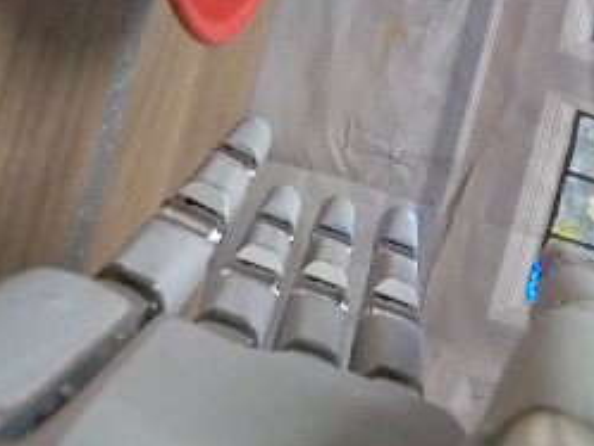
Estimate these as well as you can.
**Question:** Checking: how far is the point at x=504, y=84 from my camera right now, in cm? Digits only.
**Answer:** 48

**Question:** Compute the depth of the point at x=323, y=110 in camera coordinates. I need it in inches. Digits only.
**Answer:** 20

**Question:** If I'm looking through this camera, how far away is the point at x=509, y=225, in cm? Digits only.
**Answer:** 47

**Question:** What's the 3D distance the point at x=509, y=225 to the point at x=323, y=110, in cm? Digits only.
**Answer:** 20

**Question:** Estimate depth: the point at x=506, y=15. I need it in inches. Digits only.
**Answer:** 19

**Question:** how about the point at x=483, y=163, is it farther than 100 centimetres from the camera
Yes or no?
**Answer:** no

